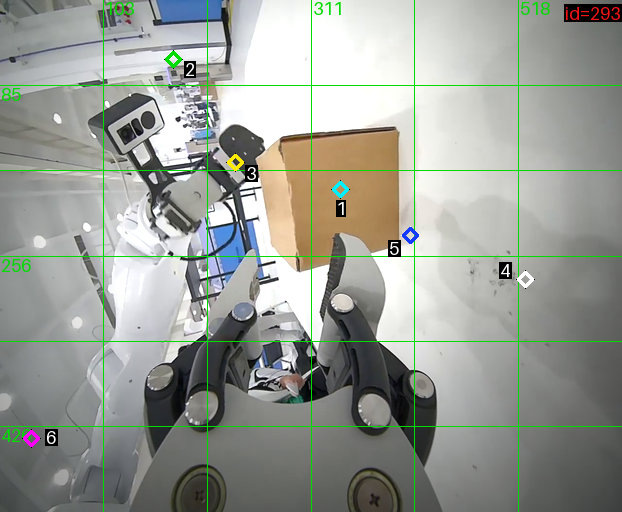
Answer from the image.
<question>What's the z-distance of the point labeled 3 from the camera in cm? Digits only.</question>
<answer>24.6</answer>
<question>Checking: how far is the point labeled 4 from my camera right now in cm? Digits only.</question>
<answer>9.4</answer>
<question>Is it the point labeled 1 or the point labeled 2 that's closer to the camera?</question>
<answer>point labeled 1</answer>
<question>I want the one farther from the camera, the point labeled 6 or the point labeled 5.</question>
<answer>point labeled 6</answer>
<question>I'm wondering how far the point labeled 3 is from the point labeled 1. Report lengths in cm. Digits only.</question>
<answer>14.5</answer>
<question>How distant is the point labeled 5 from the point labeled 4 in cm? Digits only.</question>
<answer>7.4</answer>
